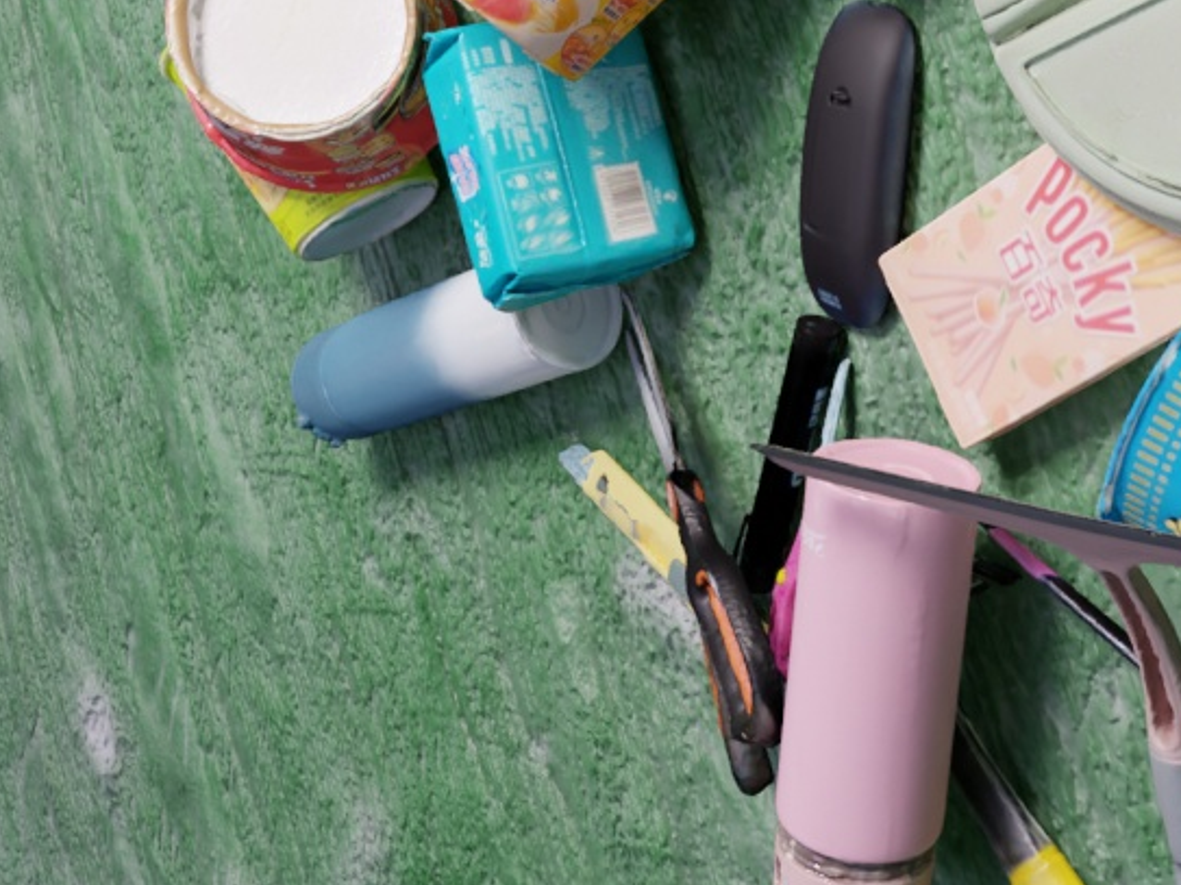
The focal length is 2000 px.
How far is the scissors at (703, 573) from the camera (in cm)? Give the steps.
Edges: (630, 297), (752, 795)
True span parallel to the image plane ≈ 22.3 cm
Span in the image = sqrt((752 - 630)^2 + (795 - 297)^2) = 513 px
Depth = focal length * true span / span in the image = 2000 * 22.3 / 513 = 86.9 cm
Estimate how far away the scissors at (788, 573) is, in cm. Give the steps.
Edges: (846, 358), (777, 667)
True span parallel to the image plane ≈ 13.1 cm
Span in the image = sqrt((846 - 777)^2 + (667 - 358)^2) = 317 px
Depth = focal length * true span / span in the image = 2000 * 13.1 / 317 = 82.6 cm
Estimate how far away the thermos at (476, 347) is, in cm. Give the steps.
Edges: (291, 395), (621, 294)
True span parallel to the image plane ≈ 17.1 cm
Span in the image = sqrt((621 - 291)^2 + (395 - 294)^2) = 345 px
Depth = focal length * true span / span in the image = 2000 * 17.1 / 345 = 99.1 cm
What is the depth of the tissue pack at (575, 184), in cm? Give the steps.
Edges: (480, 23), (553, 300)
True span parallel to the image plane ≈ 12.7 cm
Span in the image = sqrt((553 - 480)^2 + (300 - 23)^2) = 286 px
Depth = focal length * true span / span in the image = 2000 * 12.7 / 286 = 88.8 cm
